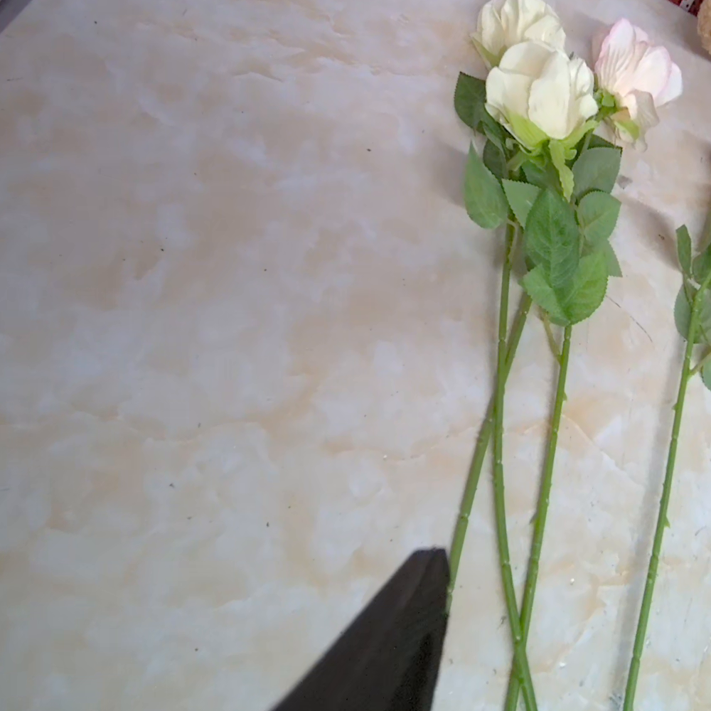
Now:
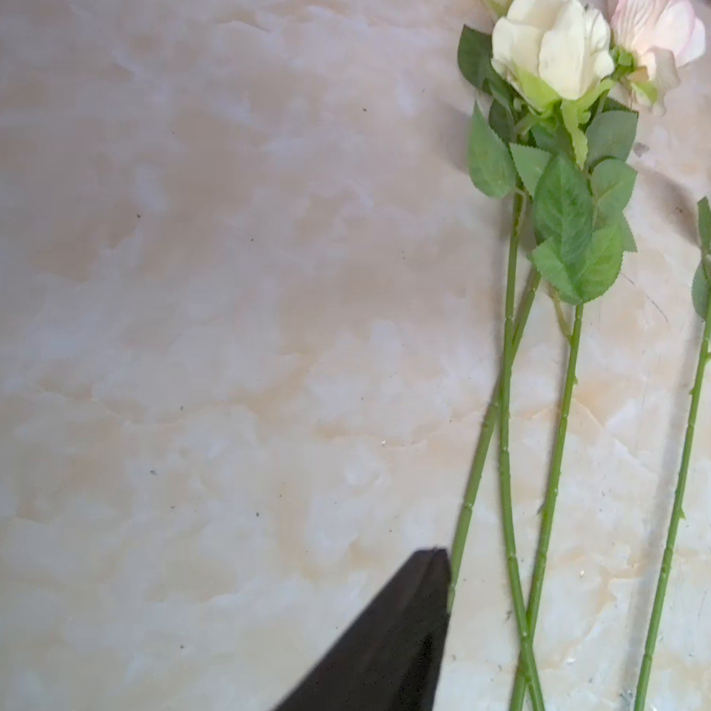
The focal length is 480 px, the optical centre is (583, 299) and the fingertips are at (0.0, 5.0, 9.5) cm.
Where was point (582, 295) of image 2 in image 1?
[570, 317]
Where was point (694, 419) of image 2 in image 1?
[677, 433]
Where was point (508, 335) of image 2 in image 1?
[501, 355]
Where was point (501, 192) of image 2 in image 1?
[494, 223]
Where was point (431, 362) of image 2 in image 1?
[430, 381]
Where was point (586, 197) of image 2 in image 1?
[573, 226]
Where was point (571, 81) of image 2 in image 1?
[558, 122]
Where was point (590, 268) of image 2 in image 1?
[577, 292]
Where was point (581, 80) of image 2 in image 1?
[567, 121]
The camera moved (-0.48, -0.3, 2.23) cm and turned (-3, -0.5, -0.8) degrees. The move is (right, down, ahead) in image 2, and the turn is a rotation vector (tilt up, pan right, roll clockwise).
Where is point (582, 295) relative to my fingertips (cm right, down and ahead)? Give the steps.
In image 1: (570, 317)
Lens distortion: small
Without the rotation = (570, 317) rotated by (3, 0.5, 0.8) degrees = (574, 292)
Parallax in x = 574 - 582 = -8 px, too small to triangulate
Depth by eye: about 28.7 cm
Right of the camera = (x - centre x) * depth / focal length = (582 - 583) * 28.7 / 480 = -0.1 cm
Down from the camera = (y - centre y) * depth / focal length = (295 - 299) * 28.7 / 480 = -0.2 cm
From the fingertips = (right, down, depth) - fingertips = (-0.1, -0.2, 28.7) - (0.0, 5.0, 9.5) = (-0.1, -5.2, 19.2) cm
If I closed now, would that point be between the fingertips? no
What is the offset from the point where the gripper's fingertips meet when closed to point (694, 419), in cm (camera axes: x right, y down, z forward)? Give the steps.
In image 1: (677, 433)
Lens distortion: small, but non-square pixels can throw off triangulation
Depth by eye: about 30.6 cm
Right of the camera: about 7.1 cm
Down from the camera: about 7.1 cm
From the fingertips = (right, down, depth) - fingertips = (7.1, 7.1, 30.6) - (0.0, 5.0, 9.5) = (7.1, 2.1, 21.1) cm
If I closed now, would that point be between the fingertips? no
